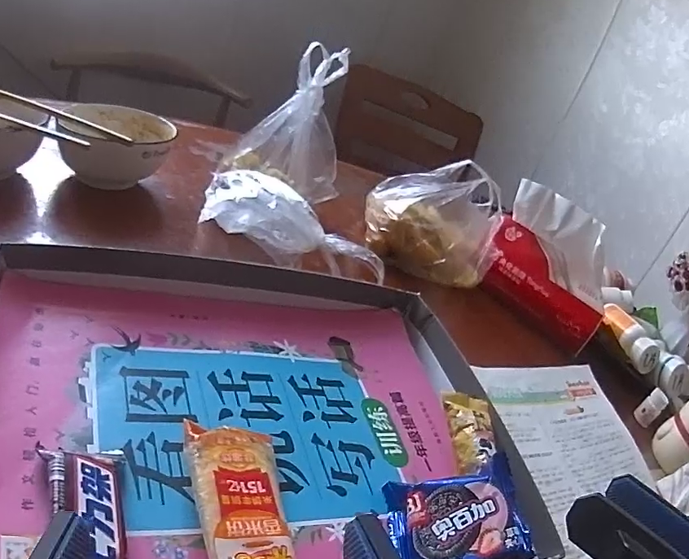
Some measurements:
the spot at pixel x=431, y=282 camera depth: 541mm
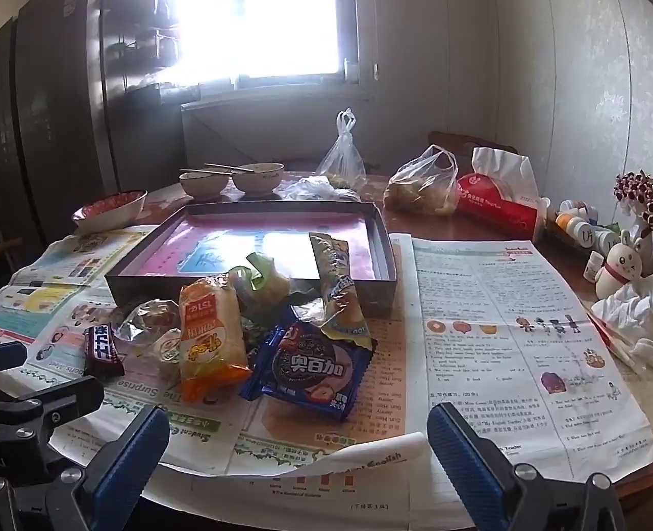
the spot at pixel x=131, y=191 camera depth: 598mm
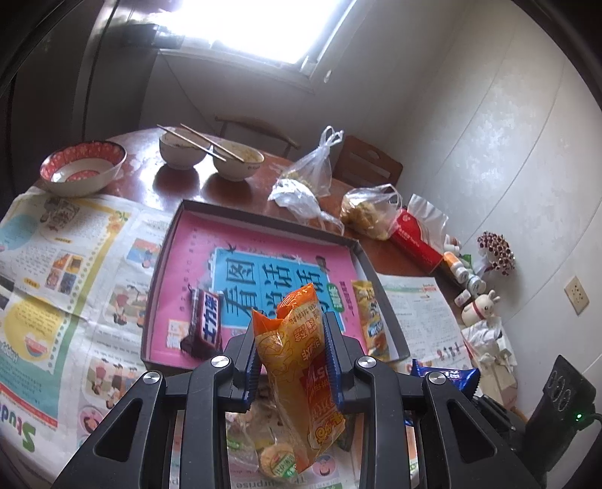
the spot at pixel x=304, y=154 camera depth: 1300mm
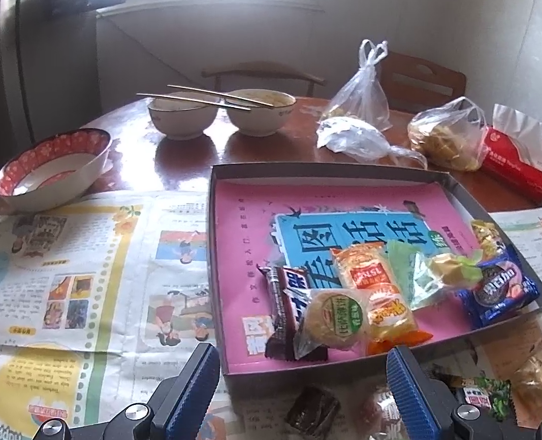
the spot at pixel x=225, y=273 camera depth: 242mm
